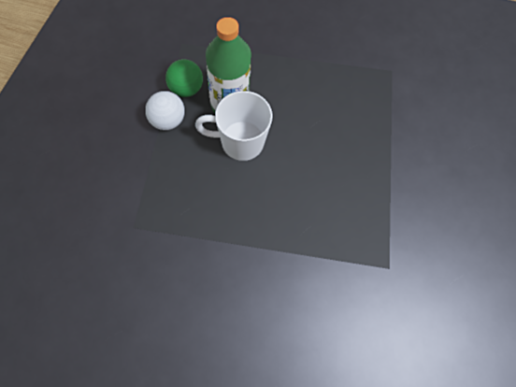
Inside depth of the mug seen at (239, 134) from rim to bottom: 8.7 cm
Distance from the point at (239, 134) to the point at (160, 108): 14.6 cm
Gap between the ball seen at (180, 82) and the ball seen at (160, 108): 0.8 cm
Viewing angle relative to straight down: 19°
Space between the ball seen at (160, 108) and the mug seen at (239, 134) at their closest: 3.6 cm
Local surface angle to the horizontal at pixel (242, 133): 0°
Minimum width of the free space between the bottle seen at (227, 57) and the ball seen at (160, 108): 5.0 cm
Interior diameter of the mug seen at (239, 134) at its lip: 8.5 cm
